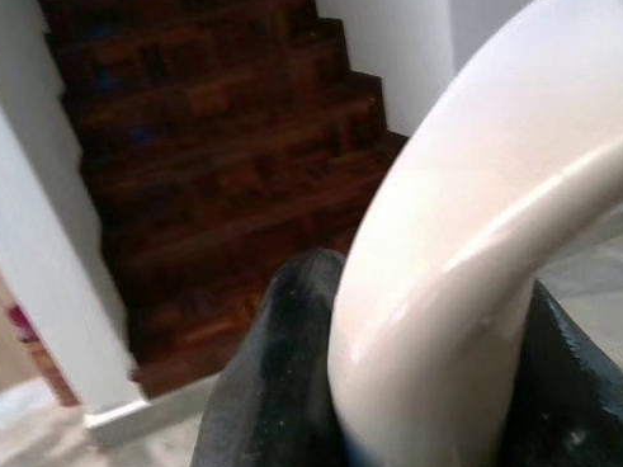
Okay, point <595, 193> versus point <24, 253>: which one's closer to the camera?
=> point <595, 193>
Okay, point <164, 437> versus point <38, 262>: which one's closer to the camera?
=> point <38, 262>
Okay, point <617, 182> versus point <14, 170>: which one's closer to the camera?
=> point <617, 182>
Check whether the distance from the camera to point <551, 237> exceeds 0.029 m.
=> Yes
